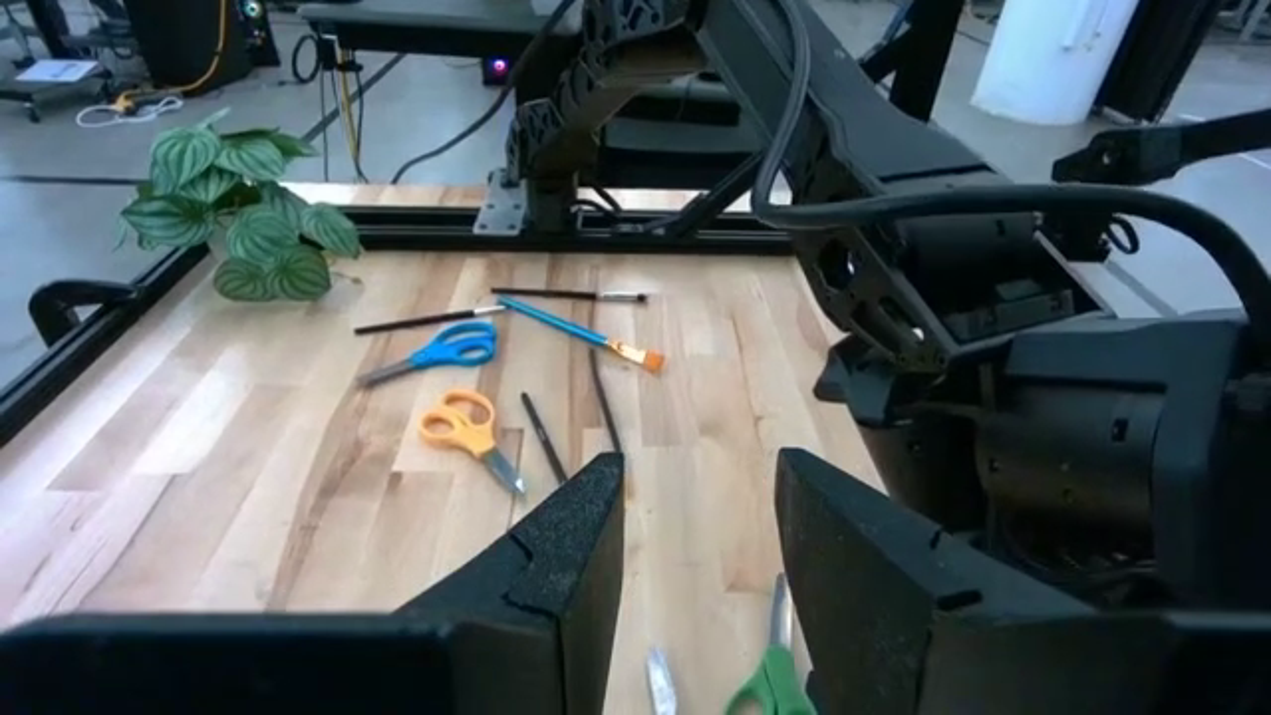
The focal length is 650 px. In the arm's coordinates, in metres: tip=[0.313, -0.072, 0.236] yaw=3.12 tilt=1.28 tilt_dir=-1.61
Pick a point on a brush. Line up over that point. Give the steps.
Brush: pixel (646, 358)
Spot straight below the gripper: below the picture
Offset right in the picture ≈ 0.004 m
Offset up in the picture ≈ 0.369 m
Picture right, in the arm's axes = (cos(yaw), sin(yaw)) = (cos(3.12), sin(3.12)) = (-1.000, 0.022)
Picture up, in the arm's axes = (-sin(yaw), cos(yaw)) = (-0.022, -1.000)
Move = offset right * picture right + offset up * picture up = 0.004 * (-1.000, 0.022) + 0.369 * (-0.022, -1.000) = (-0.012, -0.369) m
Goal = tip + move = (0.313, -0.072) + (-0.012, -0.369) = (0.301, -0.441) m
Length of the move = sqrt((-0.012)^2 + (-0.369)^2) = 0.369 m
Lined up to begin with (within 0.02 m)? 0.369 >= 0.02, so no
